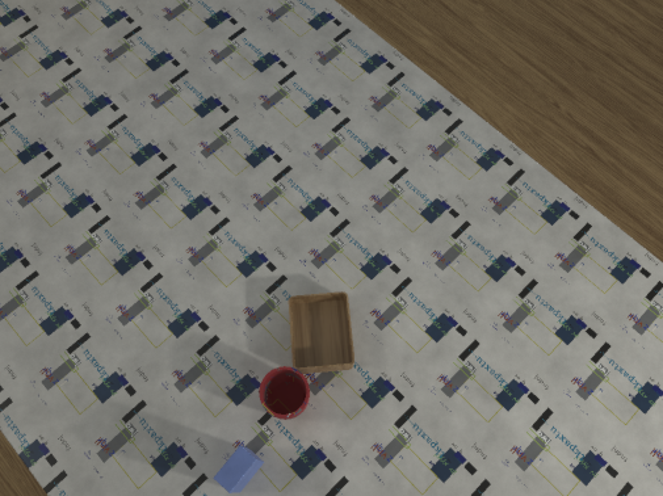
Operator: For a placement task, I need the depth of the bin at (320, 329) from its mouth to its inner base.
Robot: 0.04 meters
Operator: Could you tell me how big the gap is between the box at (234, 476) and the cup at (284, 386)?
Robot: 0.06 meters
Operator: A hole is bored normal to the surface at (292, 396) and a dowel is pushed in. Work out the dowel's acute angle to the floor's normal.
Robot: 0 deg
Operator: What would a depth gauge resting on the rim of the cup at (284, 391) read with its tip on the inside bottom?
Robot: 0.07 meters
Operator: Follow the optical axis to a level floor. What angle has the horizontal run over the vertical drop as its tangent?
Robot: 21 deg
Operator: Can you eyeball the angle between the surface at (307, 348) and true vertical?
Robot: 90 deg
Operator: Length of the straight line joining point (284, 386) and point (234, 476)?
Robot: 0.18 meters
